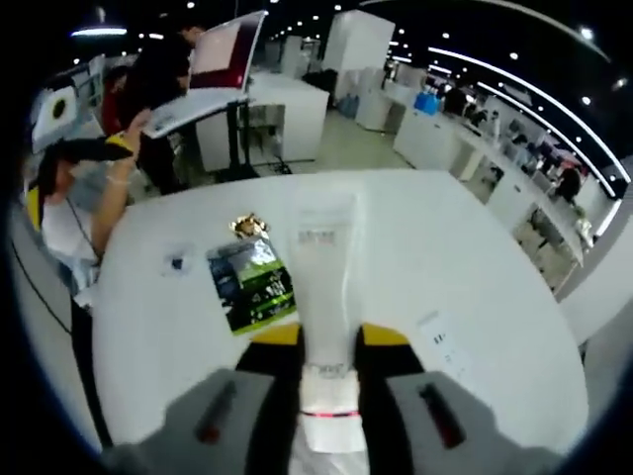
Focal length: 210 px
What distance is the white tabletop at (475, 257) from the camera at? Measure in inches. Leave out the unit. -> 17.0
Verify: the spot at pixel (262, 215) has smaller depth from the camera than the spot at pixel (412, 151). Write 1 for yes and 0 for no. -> 1
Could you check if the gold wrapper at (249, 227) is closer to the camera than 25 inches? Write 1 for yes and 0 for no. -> 1
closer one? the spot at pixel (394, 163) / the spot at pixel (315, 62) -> spot at pixel (394, 163)
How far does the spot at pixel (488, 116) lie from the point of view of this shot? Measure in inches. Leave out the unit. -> 137.0
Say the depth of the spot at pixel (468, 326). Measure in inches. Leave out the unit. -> 11.7
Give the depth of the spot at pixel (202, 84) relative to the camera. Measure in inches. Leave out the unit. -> 17.1
